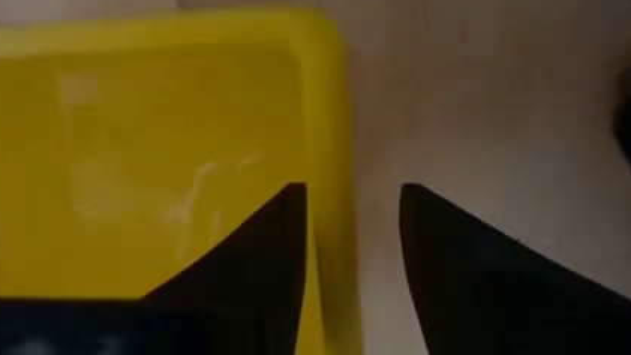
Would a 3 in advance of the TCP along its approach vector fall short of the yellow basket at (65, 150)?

No.

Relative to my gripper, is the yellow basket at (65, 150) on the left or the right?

Left.

